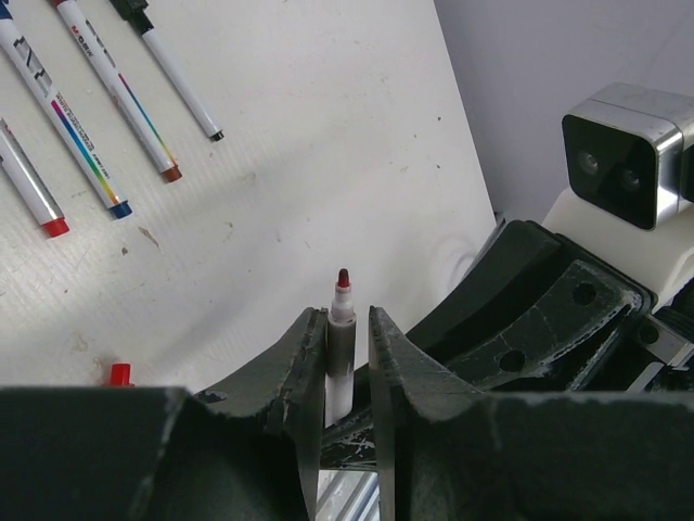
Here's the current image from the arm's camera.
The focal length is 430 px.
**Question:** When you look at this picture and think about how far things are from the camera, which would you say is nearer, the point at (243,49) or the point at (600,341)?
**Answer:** the point at (600,341)

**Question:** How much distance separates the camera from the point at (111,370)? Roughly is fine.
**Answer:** about 22 cm

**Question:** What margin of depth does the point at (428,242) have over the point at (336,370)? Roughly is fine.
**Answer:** about 35 cm

